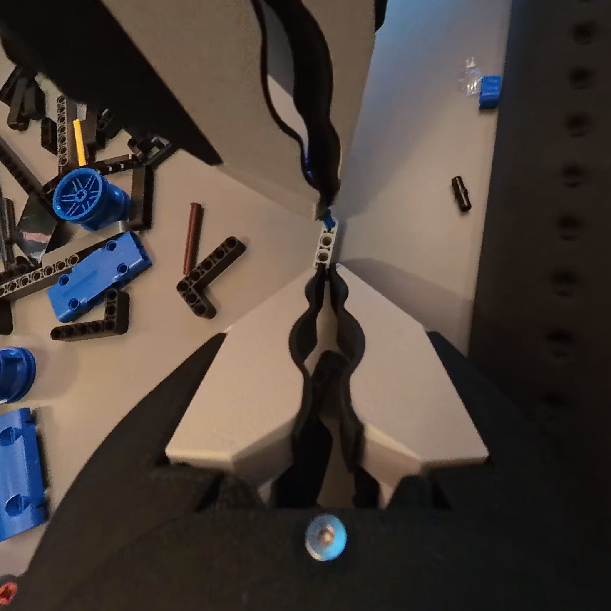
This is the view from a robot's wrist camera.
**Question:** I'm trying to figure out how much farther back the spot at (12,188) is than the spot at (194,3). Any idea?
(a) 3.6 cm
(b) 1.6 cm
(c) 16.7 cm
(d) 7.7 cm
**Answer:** (c)

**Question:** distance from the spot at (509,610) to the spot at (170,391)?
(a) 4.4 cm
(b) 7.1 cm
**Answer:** (b)

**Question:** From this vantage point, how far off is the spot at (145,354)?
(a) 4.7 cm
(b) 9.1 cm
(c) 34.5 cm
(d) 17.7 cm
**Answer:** (d)

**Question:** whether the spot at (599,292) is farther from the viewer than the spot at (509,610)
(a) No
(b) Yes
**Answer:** (b)

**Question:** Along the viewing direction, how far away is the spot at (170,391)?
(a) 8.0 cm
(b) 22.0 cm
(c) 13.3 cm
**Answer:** (a)

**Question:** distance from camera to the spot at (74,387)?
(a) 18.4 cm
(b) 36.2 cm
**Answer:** (a)

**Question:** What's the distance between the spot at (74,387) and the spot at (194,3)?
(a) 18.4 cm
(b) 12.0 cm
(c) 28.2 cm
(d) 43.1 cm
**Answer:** (a)

